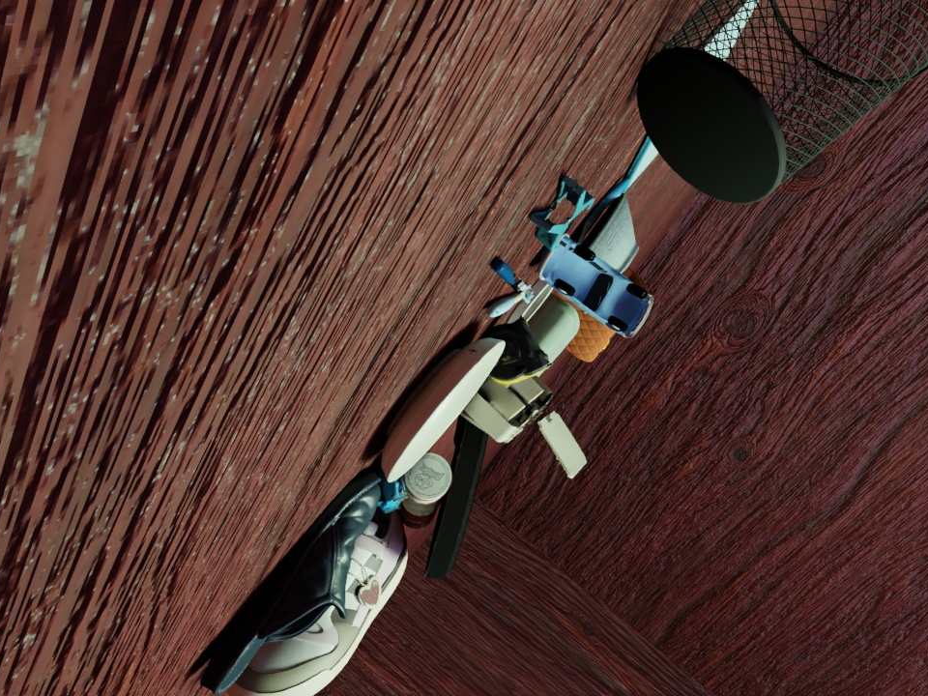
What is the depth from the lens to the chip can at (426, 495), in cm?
106.7
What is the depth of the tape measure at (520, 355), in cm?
99.1
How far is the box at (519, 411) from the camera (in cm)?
105.7
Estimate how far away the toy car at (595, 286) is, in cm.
96.5
